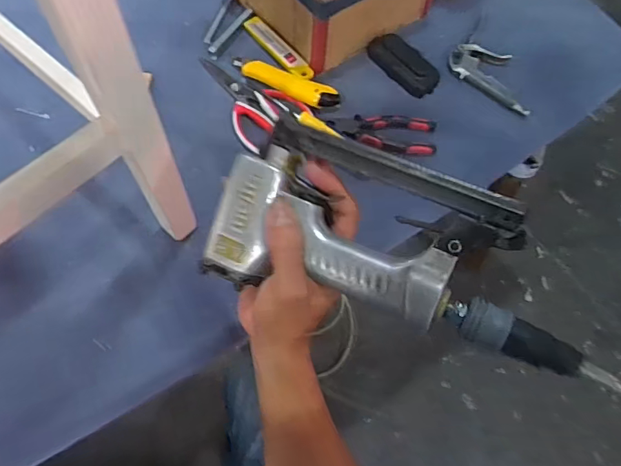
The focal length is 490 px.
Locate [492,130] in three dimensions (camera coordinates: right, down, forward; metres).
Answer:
(0.279, -0.157, 0.743)

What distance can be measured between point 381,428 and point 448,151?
2.631ft

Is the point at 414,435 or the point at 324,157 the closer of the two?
the point at 324,157

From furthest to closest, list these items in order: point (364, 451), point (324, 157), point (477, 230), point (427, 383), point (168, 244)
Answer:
point (364, 451) > point (427, 383) > point (168, 244) > point (324, 157) > point (477, 230)

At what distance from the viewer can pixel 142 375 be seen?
1.680 ft

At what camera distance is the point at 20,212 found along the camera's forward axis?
0.371 metres

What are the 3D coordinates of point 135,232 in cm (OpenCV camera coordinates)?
(-19.9, 0.0, 55.3)

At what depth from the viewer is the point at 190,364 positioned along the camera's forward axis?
0.517 metres

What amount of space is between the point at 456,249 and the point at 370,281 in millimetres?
58

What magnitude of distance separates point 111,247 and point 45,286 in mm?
81

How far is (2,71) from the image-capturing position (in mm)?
648

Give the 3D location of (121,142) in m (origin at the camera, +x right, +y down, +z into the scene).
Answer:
(-0.154, -0.074, 0.396)

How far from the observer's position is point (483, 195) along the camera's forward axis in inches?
11.72

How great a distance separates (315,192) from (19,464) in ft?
1.389

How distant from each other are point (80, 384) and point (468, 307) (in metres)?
0.413

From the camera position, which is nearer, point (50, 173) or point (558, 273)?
point (50, 173)

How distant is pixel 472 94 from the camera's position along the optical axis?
2.328 feet

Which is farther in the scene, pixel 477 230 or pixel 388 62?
pixel 388 62

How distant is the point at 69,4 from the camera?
28.9 cm

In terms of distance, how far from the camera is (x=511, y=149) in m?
0.755

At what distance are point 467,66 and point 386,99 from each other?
150 millimetres

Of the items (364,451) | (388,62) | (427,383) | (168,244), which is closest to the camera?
(168,244)

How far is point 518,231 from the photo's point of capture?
300mm
